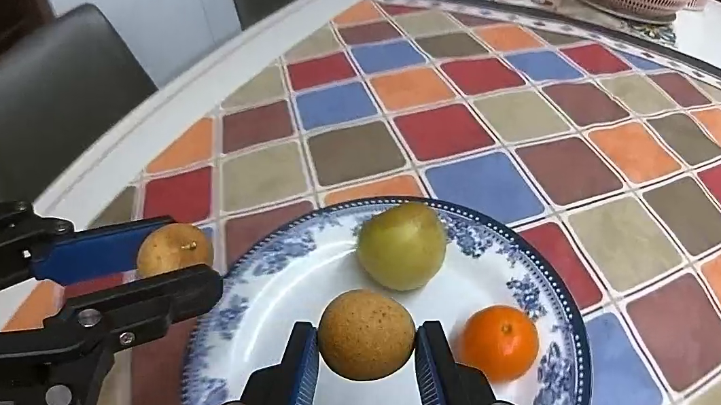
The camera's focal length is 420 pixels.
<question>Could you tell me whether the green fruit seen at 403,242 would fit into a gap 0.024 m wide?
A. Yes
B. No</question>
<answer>B</answer>
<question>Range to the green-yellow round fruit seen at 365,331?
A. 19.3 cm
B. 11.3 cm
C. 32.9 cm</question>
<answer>B</answer>
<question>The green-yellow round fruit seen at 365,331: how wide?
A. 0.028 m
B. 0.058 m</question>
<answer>A</answer>
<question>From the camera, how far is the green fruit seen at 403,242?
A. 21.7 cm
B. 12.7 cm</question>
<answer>A</answer>
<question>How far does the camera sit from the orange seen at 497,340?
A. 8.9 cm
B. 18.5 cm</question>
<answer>B</answer>
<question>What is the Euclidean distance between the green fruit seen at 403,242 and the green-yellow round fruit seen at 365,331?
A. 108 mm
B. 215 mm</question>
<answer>A</answer>
